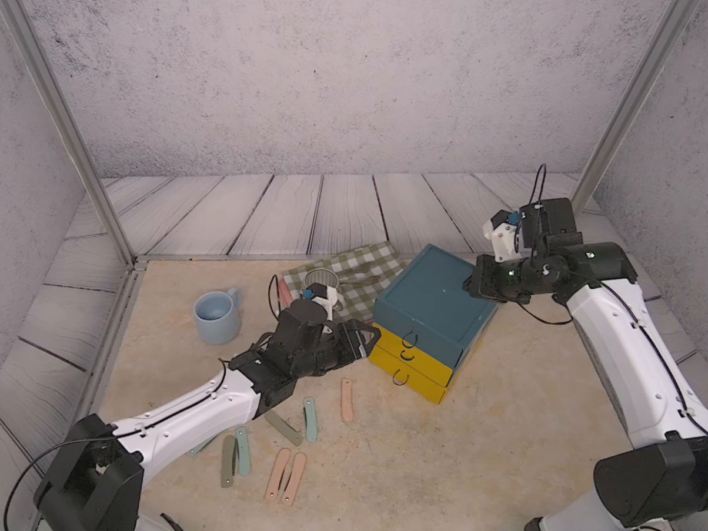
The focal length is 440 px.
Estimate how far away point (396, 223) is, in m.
1.197
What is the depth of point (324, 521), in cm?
80.7
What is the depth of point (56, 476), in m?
0.451
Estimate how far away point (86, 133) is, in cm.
99.0
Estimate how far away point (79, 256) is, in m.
1.042
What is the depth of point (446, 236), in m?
1.222
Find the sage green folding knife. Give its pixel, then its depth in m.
(230, 443), 0.892 m
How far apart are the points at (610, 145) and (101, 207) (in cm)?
120.2
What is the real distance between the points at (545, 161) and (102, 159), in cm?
104.5
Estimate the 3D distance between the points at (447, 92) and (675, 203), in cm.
48.5
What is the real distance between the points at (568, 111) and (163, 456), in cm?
102.7
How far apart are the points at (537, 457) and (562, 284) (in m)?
0.504
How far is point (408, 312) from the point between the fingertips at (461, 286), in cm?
10.5
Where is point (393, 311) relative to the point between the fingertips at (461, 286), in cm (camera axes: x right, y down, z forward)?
-11.3, 4.8, 4.1
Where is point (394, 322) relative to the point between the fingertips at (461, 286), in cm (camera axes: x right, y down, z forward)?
-11.2, 6.7, 3.4
